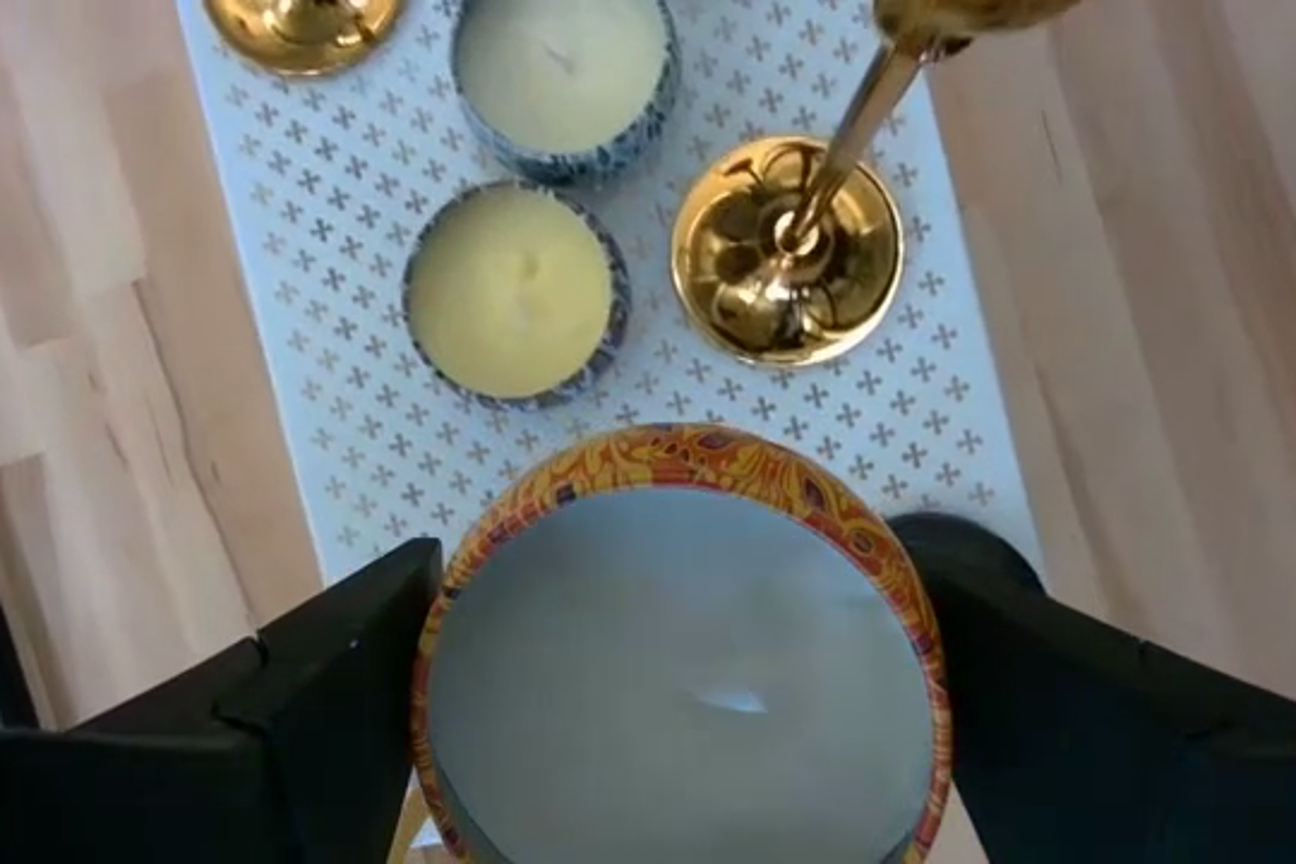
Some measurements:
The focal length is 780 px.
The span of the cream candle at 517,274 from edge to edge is 2.4in.
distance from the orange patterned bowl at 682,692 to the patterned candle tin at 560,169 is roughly 6.1in
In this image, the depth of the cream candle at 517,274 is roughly 8.2in.
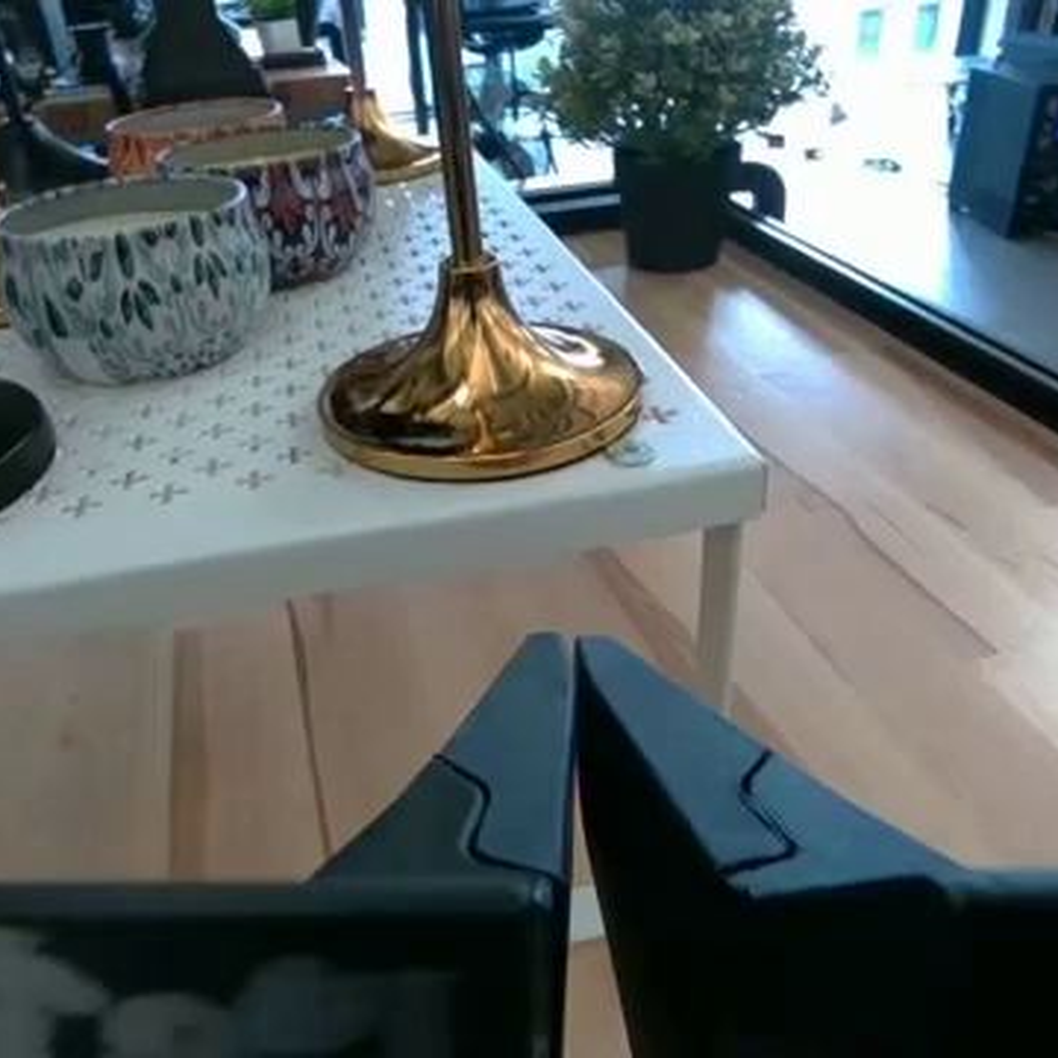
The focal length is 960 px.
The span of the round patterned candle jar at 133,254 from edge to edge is 2.2in.
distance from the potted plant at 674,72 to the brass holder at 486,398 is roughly 18.3in
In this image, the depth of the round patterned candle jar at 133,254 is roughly 7.6in.
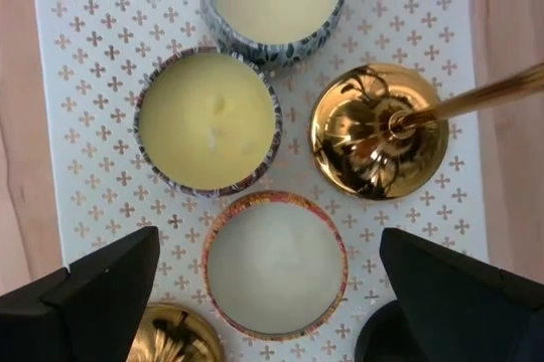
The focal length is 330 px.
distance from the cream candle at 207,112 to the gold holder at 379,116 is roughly 3.0in
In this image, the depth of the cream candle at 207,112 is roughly 5.3in.
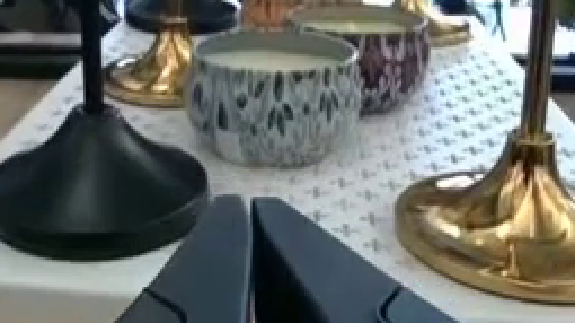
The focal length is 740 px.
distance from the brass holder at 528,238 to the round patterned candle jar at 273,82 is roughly 3.3in
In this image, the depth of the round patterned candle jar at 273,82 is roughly 8.9in.
